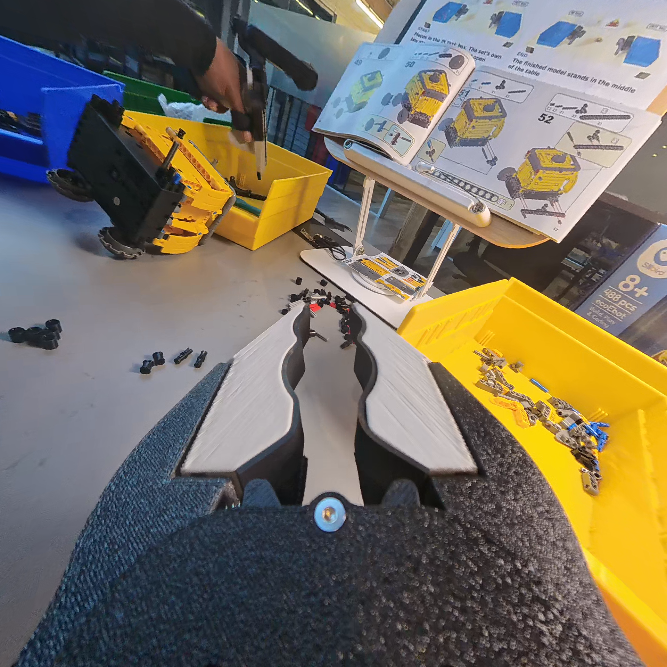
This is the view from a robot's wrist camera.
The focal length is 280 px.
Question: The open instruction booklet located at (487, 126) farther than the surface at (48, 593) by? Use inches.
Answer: 7.5

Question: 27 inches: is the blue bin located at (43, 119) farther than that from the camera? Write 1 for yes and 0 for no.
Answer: 0

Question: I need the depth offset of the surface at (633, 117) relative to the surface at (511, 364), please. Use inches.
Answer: -5.5

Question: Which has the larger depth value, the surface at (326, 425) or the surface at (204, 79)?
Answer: surface at (204, 79)

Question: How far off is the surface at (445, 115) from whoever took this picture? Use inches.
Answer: 12.8

